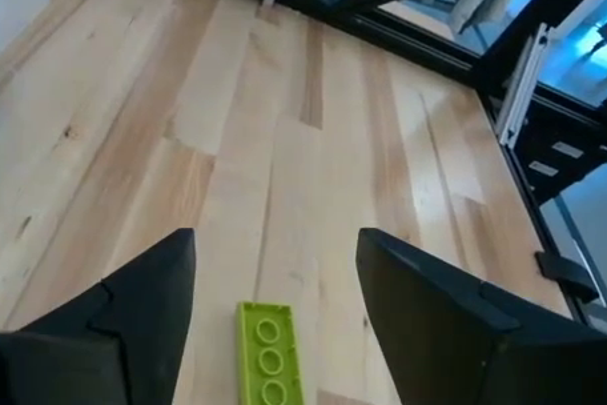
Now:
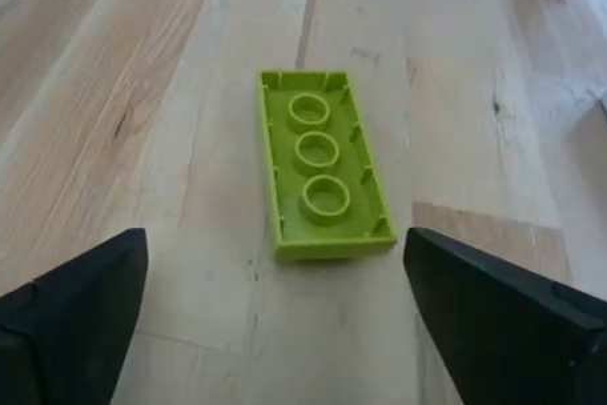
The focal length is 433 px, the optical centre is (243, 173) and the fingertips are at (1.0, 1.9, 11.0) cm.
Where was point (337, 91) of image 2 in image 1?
[282, 315]
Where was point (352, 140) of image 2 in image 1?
[289, 353]
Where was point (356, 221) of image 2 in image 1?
out of view
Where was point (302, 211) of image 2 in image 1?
[262, 404]
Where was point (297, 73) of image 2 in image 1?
[263, 304]
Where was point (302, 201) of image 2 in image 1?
[262, 398]
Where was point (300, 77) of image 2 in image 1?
[264, 307]
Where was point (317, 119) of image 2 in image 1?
[272, 338]
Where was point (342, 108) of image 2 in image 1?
[286, 330]
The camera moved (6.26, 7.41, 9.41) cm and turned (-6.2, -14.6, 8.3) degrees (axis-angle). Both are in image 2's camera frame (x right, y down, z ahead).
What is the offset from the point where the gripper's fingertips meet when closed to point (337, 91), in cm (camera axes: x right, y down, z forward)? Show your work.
Match in image 1: (282, 315)
Lens distortion: small
Without the rotation = (282, 315) rotated by (6.2, 14.6, -8.3) degrees = (413, 256)
Parallax in y = 256 − 91 = 165 px
Pixels from centre = 256 − 173 = 83 px
Depth = (focal length × move down − pixels from centre × move ahead) ÷ parallax = (433 × 7.41 − 83 × 9.41) ÷ 165 = (3208.53 − 781.03) ÷ 165 = 2427.5 ÷ 165 = 14.7 cm
Right of the camera = (x − centre x) × depth ÷ focal length = (337 − 243) × 14.7 ÷ 433 = 3.2 cm
Down from the camera = (y − centre y) × depth ÷ focal length = (91 − 173) × 14.7 ÷ 433 = -2.8 cm
Offset = (right, down, depth) − fingertips = (3.2, -2.8, 14.7) − (1.0, 1.9, 11.0) = (2.2, -4.7, 3.7) cm
Between the fingers? no
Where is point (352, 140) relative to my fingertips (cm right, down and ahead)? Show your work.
Match in image 1: (289, 353)
Lens distortion: small
Without the rotation = (289, 353) rotated by (6.2, 14.6, -8.3) degrees = (426, 294)
Parallax in y = 294 − 140 = 154 px
Pixels from centre = 294 − 173 = 121 px
Depth = (focal length × move down − pixels from centre × move ahead) ÷ parallax = (433 × 7.41 − 121 × 9.41) ÷ 154 = (3208.53 − 1138.61) ÷ 154 = 2069.92 ÷ 154 = 13.4 cm
Right of the camera = (x − centre x) × depth ÷ focal length = (352 − 243) × 13.4 ÷ 433 = 3.4 cm
Down from the camera = (y − centre y) × depth ÷ focal length = (140 − 173) × 13.4 ÷ 433 = -1.0 cm
Offset = (right, down, depth) − fingertips = (3.4, -1.0, 13.4) − (1.0, 1.9, 11.0) = (2.4, -2.9, 2.4) cm
Between the fingers? no
